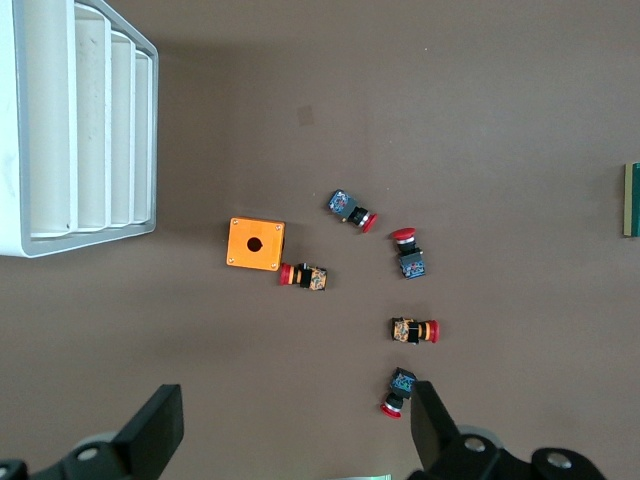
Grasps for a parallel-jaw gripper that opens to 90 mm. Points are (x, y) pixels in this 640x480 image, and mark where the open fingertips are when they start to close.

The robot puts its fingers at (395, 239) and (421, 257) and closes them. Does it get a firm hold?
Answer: No

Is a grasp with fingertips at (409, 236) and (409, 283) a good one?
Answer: No

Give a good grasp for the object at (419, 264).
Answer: [[391, 256], [425, 248]]

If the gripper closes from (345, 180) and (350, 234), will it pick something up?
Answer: Yes

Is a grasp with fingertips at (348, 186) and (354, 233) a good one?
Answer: Yes

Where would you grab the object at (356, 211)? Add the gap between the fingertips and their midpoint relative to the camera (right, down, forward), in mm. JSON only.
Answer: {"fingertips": [[341, 224], [360, 197]], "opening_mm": 53, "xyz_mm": [45, -54, 627]}

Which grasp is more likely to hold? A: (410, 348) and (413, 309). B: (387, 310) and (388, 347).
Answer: A

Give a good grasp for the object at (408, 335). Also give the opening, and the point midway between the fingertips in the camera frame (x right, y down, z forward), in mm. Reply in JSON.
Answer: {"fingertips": [[411, 345], [414, 313]], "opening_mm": 57, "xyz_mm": [153, 144, 655]}

